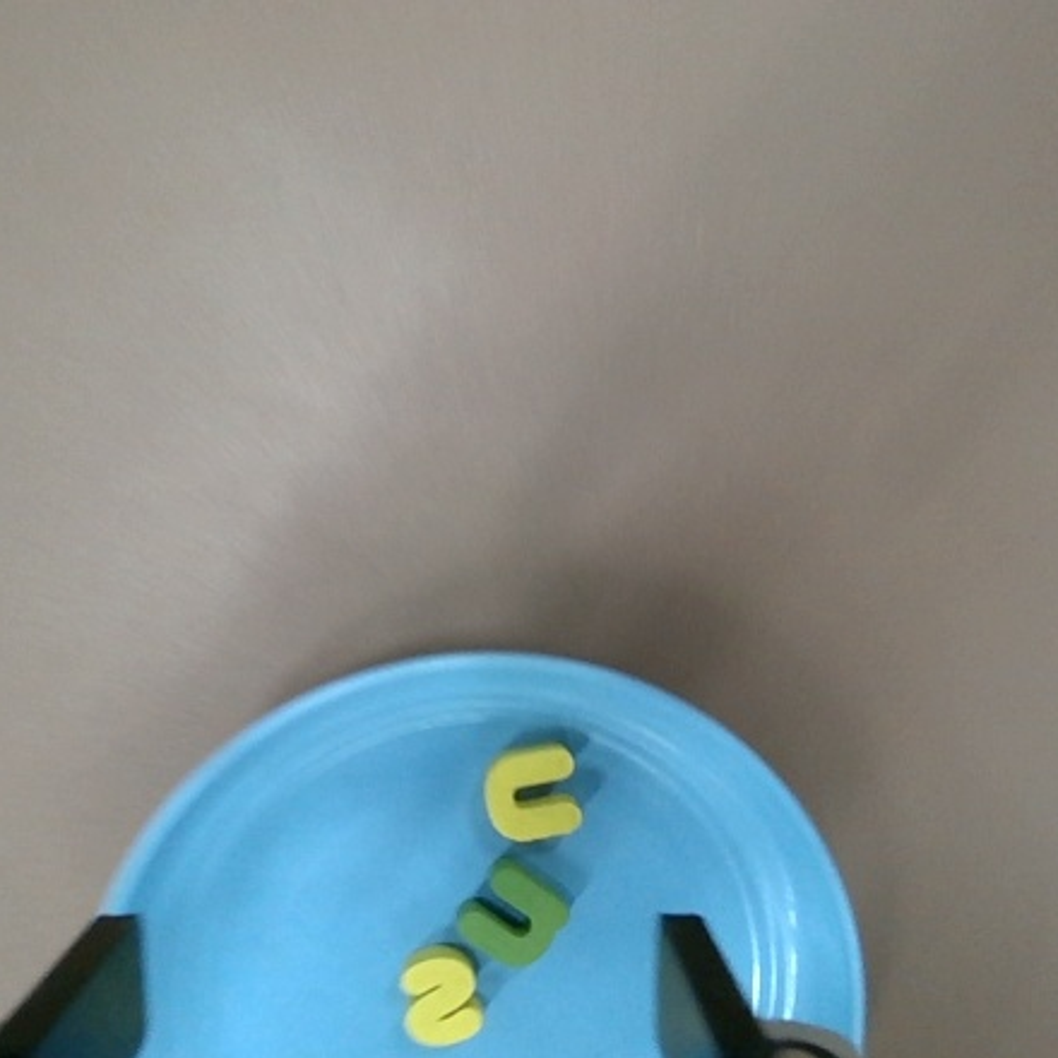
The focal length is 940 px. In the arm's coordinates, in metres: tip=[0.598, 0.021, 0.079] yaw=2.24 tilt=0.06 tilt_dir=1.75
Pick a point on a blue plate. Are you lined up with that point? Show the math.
Blue plate: at (318, 854)
Where the gripper would land: (405, 793)
Error right in the picture ≈ -0.024 m
Error up in the picture ≈ -0.016 m
Picture right, in the arm's axes = (cos(yaw), sin(yaw)) = (cos(2.24), sin(2.24)) = (-0.620, 0.784)
Picture up, in the arm's axes = (-sin(yaw), cos(yaw)) = (-0.784, -0.620)
Move = error right × picture right + error up × picture up = -0.024 × (-0.620, 0.784) + (-0.016) × (-0.784, -0.620) = (0.027, -0.009) m
Goal = tip + move = (0.598, 0.021) + (0.027, -0.009) = (0.625, 0.012) m
Length of the move = √(0.027² + (-0.009)²) = 0.028 m
Lined up (within 0.02 m)? 0.028 ≥ 0.02, so no
